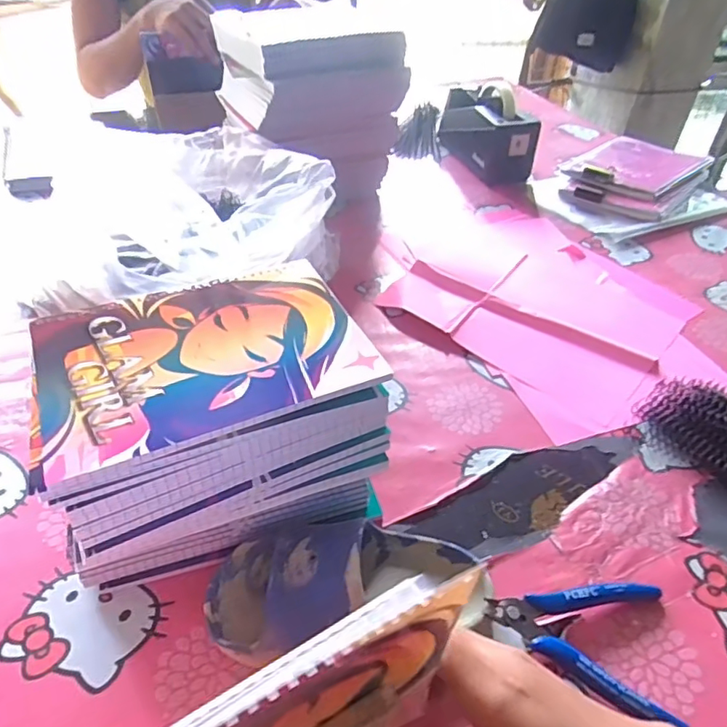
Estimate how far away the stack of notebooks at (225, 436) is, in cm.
39.9
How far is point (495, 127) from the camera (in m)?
0.865
